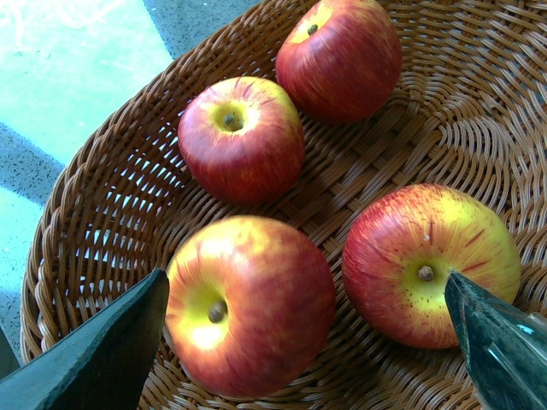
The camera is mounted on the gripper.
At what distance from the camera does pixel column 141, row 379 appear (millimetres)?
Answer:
85
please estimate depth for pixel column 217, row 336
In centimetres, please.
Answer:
12.3
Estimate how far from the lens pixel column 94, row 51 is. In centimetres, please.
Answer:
32.9
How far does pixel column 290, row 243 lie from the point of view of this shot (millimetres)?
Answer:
133
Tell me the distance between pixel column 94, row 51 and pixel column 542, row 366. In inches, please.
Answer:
15.5
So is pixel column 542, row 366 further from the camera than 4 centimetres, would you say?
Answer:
yes
